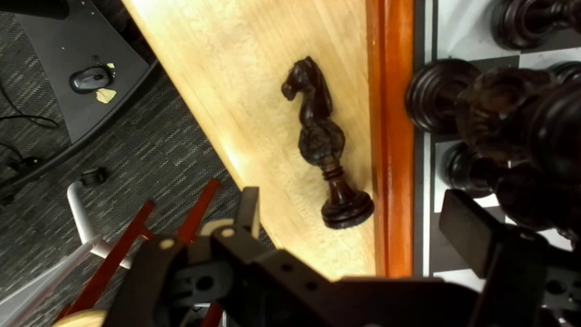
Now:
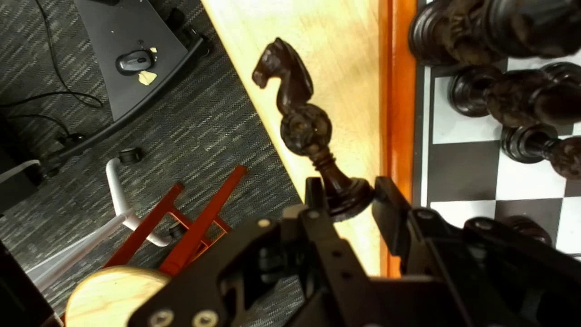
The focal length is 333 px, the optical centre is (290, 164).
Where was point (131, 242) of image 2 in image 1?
[101, 274]
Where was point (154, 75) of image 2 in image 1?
[114, 92]
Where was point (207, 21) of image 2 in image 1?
hidden
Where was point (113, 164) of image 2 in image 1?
[75, 188]
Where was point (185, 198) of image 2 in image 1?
[157, 216]
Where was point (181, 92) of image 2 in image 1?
[145, 107]
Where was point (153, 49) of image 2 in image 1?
[110, 64]
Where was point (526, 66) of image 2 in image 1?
hidden
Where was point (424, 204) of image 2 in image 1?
[427, 268]
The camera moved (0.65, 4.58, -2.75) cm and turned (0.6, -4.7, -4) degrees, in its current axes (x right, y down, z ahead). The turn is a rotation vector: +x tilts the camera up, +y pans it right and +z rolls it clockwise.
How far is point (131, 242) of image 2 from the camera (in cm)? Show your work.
In image 1: (101, 274)
Lens distortion: small
Without the rotation = (101, 274) rotated by (-0.6, 4.7, 4) degrees = (128, 261)
Disparity in y = 261 - 242 = 19 px
Pixels from centre = 261 - 164 = 97 px
Depth = (focal length * move down - pixels from centre * move ahead) / disparity = (333 * 4.58 - 97 * (-2.75)) / 19 = (1525.14 - (-266.75)) / 19 = 1791.89 / 19 = 94.3 cm
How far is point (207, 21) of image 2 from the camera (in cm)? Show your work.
In image 1: hidden, so can't triangulate
Depth: about 110.8 cm
